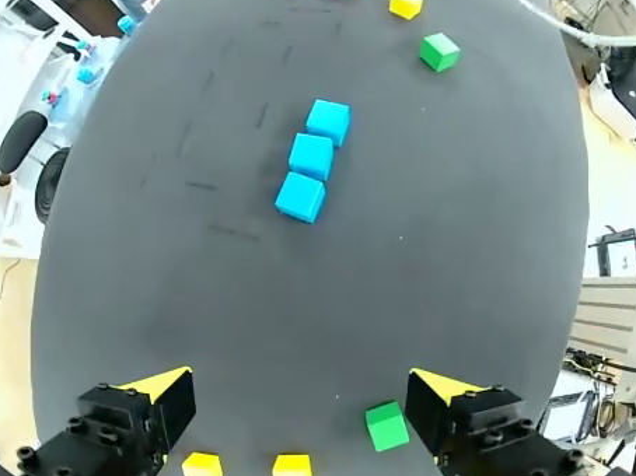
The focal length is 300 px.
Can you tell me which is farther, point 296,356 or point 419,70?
point 419,70

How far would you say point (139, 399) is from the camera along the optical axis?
65 mm

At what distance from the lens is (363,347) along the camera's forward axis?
9.43 inches

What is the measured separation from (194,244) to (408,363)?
0.228 metres

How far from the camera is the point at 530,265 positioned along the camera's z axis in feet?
0.771

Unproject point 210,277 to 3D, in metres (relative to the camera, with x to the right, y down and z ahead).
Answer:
(-0.100, 0.036, 0.261)

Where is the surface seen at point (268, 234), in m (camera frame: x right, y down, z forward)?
(-0.044, -0.003, 0.262)

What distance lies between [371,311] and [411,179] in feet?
0.404

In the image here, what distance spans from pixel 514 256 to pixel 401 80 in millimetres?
211

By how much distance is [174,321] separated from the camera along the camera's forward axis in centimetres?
25.8

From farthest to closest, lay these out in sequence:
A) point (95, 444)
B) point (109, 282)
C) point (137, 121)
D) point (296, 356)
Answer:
point (137, 121) → point (109, 282) → point (296, 356) → point (95, 444)

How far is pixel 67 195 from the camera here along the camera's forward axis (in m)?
0.294

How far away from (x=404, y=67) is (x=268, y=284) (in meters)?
0.270

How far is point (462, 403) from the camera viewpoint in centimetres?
6.2

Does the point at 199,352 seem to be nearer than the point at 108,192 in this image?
Yes

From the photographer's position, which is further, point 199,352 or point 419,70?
point 419,70

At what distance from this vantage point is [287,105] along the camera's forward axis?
28.0 cm

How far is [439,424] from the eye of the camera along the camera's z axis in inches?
2.64

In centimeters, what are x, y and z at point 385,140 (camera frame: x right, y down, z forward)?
(6.5, -9.3, 26.5)

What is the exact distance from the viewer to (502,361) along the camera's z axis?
0.224 m

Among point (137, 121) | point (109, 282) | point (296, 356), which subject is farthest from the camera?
point (137, 121)

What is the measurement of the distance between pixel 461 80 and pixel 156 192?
0.357 metres

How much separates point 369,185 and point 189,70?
0.868ft
